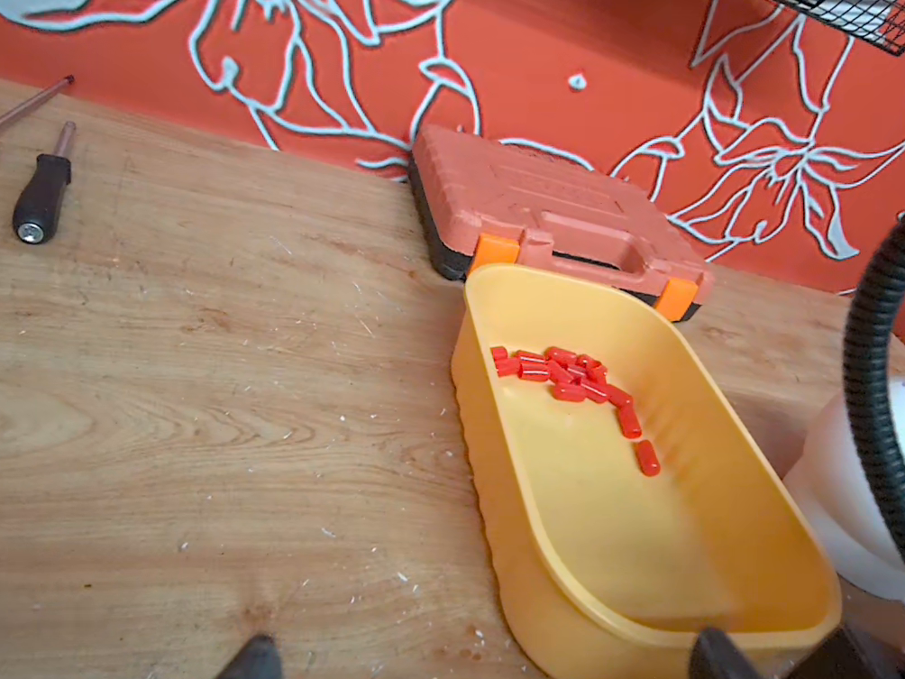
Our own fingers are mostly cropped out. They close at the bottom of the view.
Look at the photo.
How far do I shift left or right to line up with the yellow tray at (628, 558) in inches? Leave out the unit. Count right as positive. +3.2
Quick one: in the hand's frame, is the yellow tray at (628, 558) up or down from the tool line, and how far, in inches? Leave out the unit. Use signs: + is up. -6.9
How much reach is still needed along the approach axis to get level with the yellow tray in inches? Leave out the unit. 7.1
